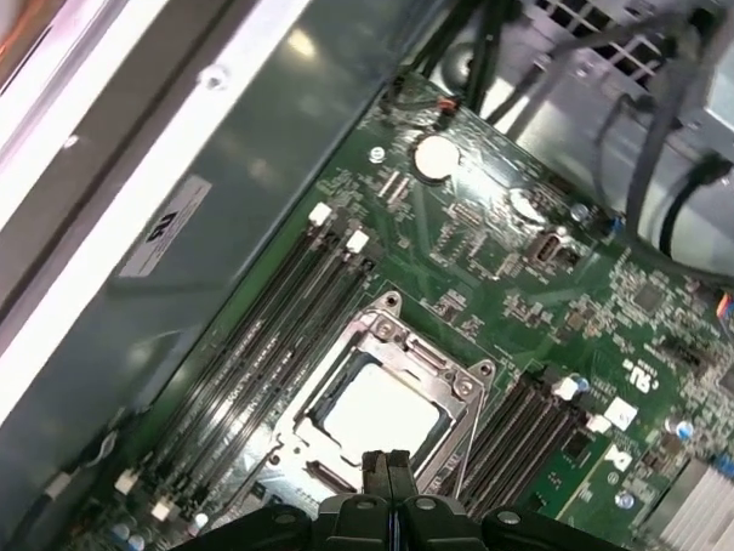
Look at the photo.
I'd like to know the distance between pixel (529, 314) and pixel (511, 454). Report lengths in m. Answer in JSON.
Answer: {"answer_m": 0.067}
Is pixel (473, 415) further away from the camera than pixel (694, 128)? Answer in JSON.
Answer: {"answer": true}
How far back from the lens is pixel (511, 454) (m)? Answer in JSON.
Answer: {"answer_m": 0.229}
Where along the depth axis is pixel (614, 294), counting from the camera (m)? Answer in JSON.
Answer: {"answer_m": 0.236}
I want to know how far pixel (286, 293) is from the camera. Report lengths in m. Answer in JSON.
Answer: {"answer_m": 0.228}
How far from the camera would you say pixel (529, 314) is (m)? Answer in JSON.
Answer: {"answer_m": 0.234}
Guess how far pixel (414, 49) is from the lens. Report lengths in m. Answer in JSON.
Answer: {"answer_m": 0.245}
